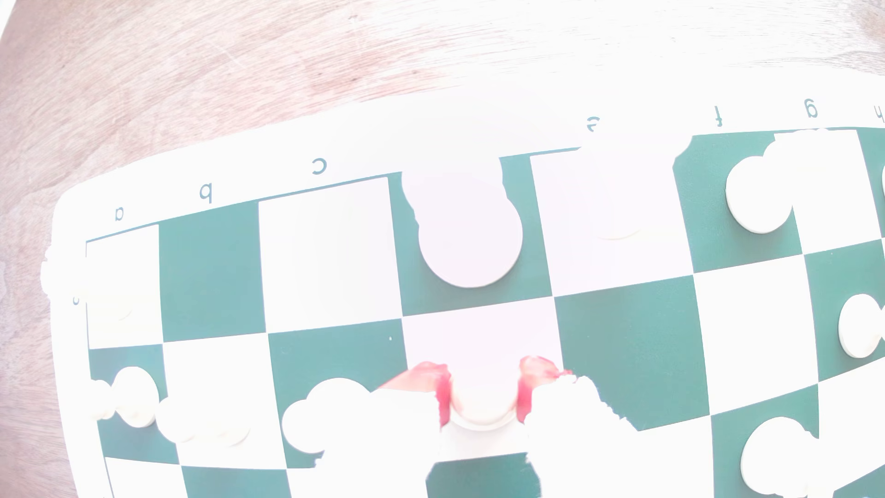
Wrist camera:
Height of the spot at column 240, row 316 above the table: 0 mm
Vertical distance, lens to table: 141 mm
